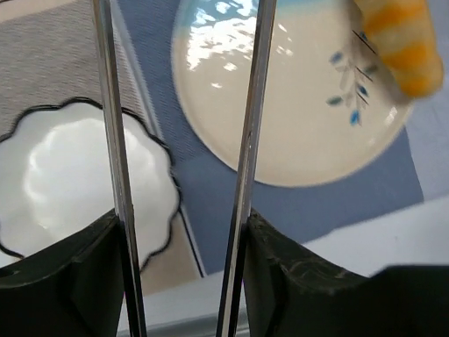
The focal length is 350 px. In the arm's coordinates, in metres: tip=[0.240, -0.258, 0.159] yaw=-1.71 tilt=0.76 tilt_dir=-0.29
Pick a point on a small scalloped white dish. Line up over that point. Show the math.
Small scalloped white dish: pixel (47, 188)
Going straight down, the gripper lands at: (171, 177)
Offset right in the image ≈ -0.098 m
Offset up in the image ≈ -0.013 m
Image right, in the arm's axes = (cos(yaw), sin(yaw)) = (cos(-1.71), sin(-1.71)) = (-0.139, -0.990)
Image up, in the arm's axes = (-sin(yaw), cos(yaw)) = (0.990, -0.139)
Move = offset right × image right + offset up × image up = -0.098 × (-0.139, -0.990) + (-0.013) × (0.990, -0.139) = (0.001, 0.099) m
Goal = tip + move = (0.240, -0.258) + (0.001, 0.099) = (0.241, -0.159) m
Length of the move = √(0.001² + 0.099²) = 0.099 m
Lined up before the move (within 0.02 m)? 0.099 ≥ 0.02, so no
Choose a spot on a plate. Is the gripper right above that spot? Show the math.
Plate: pixel (336, 109)
Going straight down, the gripper lands at: (171, 177)
Offset right in the image ≈ 0.141 m
Offset up in the image ≈ 0.052 m
Image right, in the arm's axes = (cos(yaw), sin(yaw)) = (cos(-1.71), sin(-1.71)) = (-0.139, -0.990)
Image up, in the arm's axes = (-sin(yaw), cos(yaw)) = (0.990, -0.139)
Move = offset right × image right + offset up × image up = 0.141 × (-0.139, -0.990) + 0.052 × (0.990, -0.139) = (0.032, -0.147) m
Goal = tip + move = (0.240, -0.258) + (0.032, -0.147) = (0.272, -0.405) m
Length of the move = √(0.032² + (-0.147)²) = 0.150 m
Lined up (within 0.02 m)? 0.150 ≥ 0.02, so no
